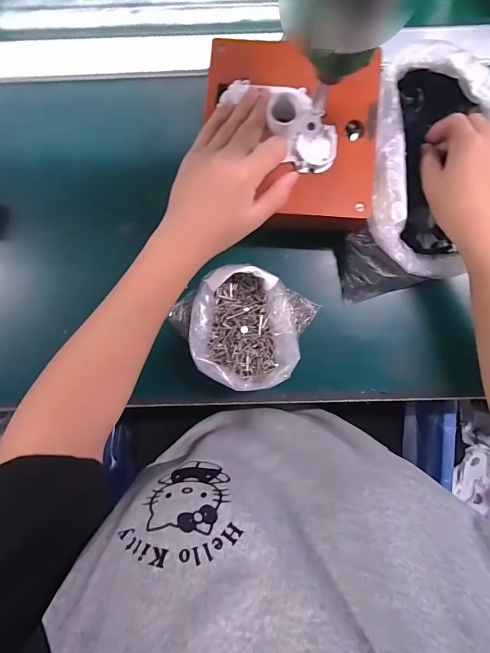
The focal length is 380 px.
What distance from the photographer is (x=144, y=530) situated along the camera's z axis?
0.26 metres

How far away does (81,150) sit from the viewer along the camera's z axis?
409 mm

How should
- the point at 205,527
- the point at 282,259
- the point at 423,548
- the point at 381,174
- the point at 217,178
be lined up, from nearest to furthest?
1. the point at 423,548
2. the point at 205,527
3. the point at 217,178
4. the point at 381,174
5. the point at 282,259

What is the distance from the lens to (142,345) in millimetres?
333

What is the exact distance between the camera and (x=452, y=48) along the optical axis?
339 millimetres

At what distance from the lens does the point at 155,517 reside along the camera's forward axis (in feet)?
0.87

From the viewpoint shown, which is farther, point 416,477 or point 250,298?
point 250,298

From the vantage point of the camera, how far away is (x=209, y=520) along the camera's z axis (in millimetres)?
262

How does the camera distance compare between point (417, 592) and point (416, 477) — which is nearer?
point (417, 592)

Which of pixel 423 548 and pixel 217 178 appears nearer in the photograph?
pixel 423 548

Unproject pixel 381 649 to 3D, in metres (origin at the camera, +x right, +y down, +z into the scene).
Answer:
(0.072, 0.170, 0.198)

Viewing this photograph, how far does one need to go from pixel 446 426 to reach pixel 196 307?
433 millimetres

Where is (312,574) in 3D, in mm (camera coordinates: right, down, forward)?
(43, 156, 237)

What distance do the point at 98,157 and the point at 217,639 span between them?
439 mm

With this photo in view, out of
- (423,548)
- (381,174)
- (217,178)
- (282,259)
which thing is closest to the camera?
(423,548)

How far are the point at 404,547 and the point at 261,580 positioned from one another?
91 millimetres

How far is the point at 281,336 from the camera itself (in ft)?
1.14

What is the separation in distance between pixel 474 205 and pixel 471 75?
5.17 inches

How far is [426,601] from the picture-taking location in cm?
20.7

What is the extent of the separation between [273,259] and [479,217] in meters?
0.19

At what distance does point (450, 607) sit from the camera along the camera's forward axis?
0.20 metres

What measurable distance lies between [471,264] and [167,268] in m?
0.27

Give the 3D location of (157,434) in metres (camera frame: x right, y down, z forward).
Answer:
(-0.139, 0.172, 0.600)
